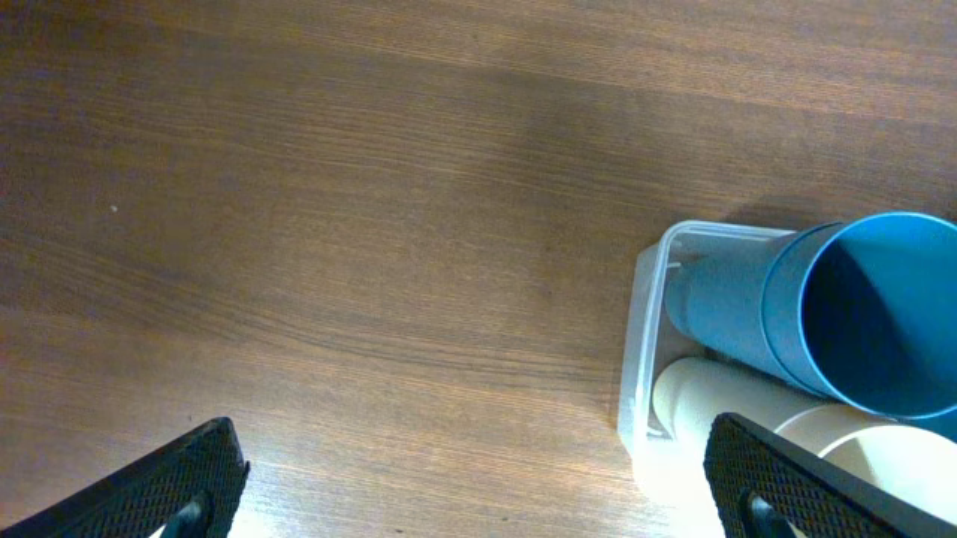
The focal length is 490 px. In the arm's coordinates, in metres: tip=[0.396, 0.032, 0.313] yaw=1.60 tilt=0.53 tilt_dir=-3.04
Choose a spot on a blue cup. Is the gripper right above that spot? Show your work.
Blue cup: pixel (875, 313)
Where the gripper would land: (493, 338)
Offset right in the picture ≈ 0.199 m
Offset up in the picture ≈ 0.024 m
Picture right, in the arm's axes = (cos(yaw), sin(yaw)) = (cos(1.60), sin(1.60)) = (-0.029, 1.000)
Picture up, in the arm's axes = (-sin(yaw), cos(yaw)) = (-1.000, -0.029)
Move = offset right * picture right + offset up * picture up = 0.199 * (-0.029, 1.000) + 0.024 * (-1.000, -0.029) = (-0.030, 0.198) m
Target = tip + move = (0.396, 0.032) + (-0.030, 0.198) = (0.366, 0.230) m
Distance to move = sqrt((-0.030)^2 + 0.198^2) = 0.200 m
Lined up (within 0.02 m)? 0.200 >= 0.02, so no
